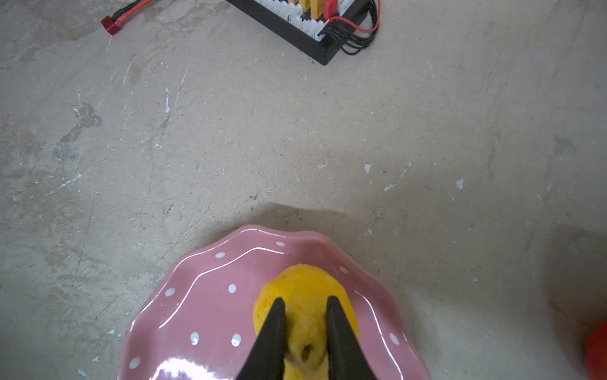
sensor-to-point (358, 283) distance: 141 millimeters
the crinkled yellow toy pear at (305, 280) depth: 113 millimeters
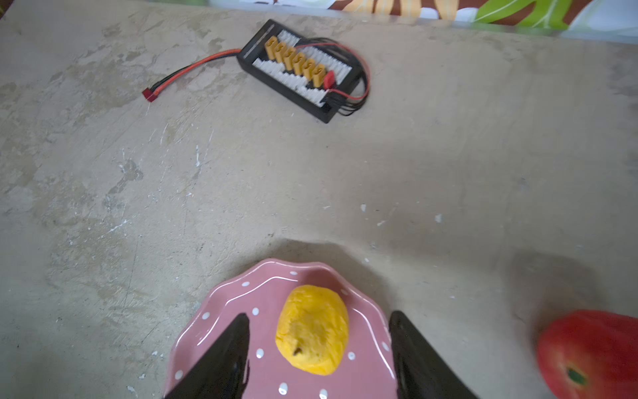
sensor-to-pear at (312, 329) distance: 146 millimeters
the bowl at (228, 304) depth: 202 millimeters
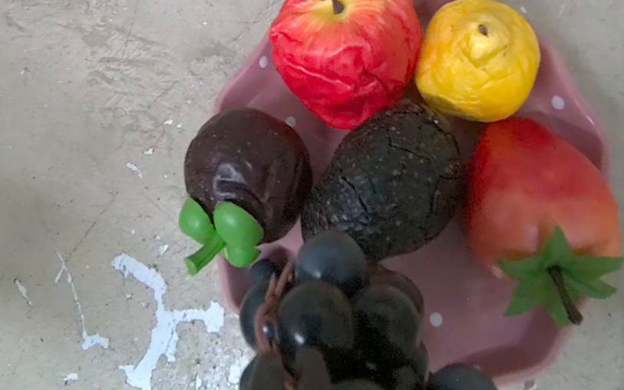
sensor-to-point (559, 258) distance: 213 millimeters
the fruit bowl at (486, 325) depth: 257 millimeters
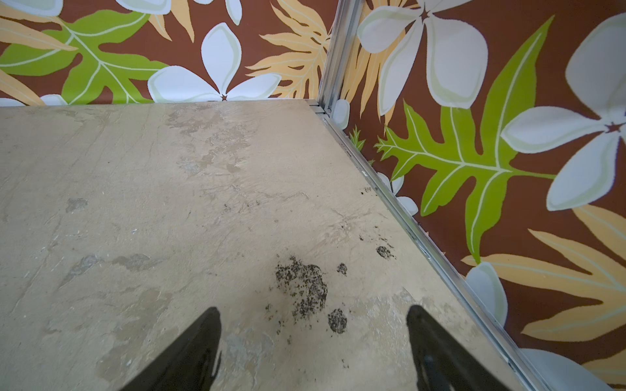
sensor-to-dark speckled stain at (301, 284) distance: 216 millimeters
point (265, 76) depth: 433 millimeters
